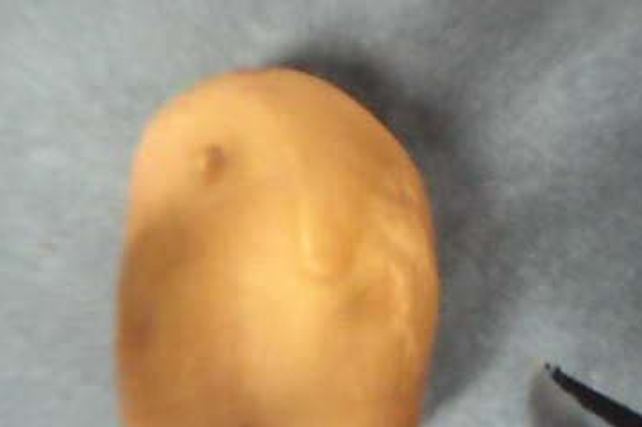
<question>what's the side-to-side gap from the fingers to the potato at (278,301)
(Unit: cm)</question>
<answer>right 0.2 cm</answer>
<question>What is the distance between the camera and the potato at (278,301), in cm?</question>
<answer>12.7 cm</answer>
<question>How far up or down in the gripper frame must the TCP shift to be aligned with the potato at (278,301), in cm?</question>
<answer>up 1.5 cm</answer>
